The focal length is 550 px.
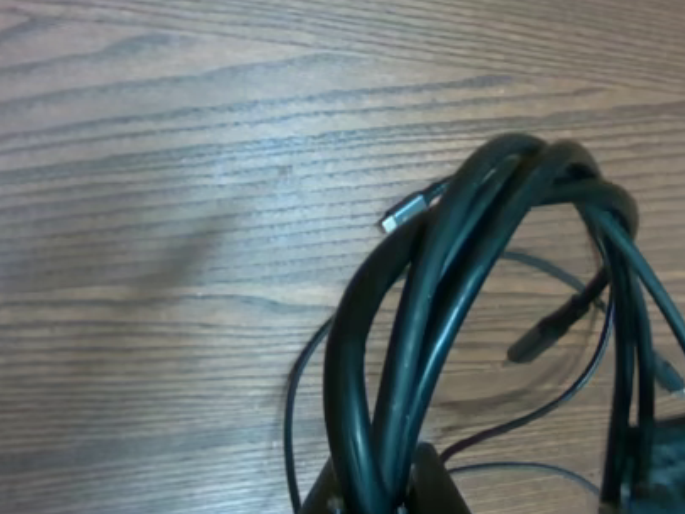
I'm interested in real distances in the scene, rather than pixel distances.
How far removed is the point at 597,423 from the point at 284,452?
20.9 cm

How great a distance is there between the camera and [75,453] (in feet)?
0.867

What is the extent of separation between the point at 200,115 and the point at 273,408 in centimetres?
15.1

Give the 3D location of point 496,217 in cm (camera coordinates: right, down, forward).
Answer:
(2.1, -0.5, 7.4)

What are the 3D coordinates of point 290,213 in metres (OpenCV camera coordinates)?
(-0.026, -0.022, 0.288)

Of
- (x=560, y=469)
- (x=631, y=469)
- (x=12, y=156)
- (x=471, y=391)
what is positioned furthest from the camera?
(x=560, y=469)

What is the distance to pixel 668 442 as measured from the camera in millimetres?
134

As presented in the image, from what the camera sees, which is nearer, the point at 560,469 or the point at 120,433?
the point at 120,433

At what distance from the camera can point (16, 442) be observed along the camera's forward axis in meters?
0.258

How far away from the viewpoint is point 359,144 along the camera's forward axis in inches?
11.70

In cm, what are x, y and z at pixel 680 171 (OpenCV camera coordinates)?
(23.6, -6.0, 36.2)

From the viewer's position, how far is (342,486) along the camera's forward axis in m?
0.072

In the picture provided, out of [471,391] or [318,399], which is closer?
[318,399]

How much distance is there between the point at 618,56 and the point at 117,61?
0.968ft

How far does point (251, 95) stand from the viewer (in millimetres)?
281

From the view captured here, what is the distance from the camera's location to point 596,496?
352 mm

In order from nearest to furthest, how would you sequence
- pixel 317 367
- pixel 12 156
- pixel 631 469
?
1. pixel 631 469
2. pixel 12 156
3. pixel 317 367

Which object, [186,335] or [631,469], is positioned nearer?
[631,469]

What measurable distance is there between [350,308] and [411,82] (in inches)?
10.15

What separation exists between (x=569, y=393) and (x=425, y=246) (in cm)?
31.5

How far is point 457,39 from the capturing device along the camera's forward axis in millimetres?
311

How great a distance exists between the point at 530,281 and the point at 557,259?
0.024 metres

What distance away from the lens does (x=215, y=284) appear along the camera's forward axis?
27.9 centimetres
